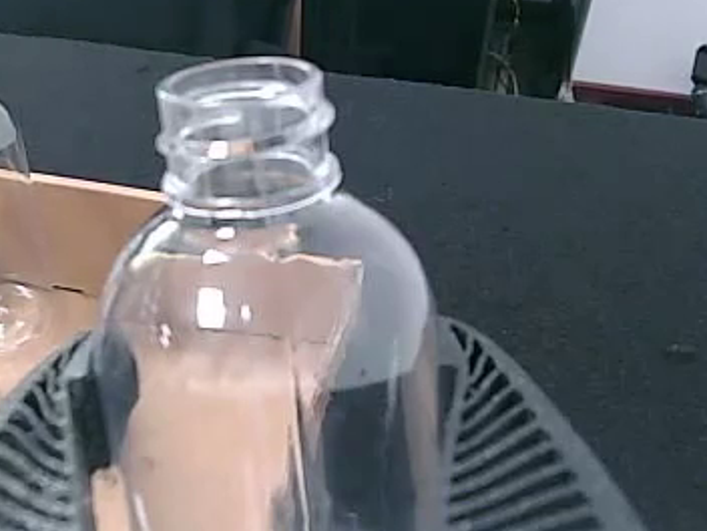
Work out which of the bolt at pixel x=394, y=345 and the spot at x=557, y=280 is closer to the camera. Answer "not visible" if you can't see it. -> not visible
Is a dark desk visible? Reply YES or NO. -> YES
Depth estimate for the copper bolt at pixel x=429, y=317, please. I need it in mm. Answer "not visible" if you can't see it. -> not visible
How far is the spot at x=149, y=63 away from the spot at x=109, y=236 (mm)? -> 189
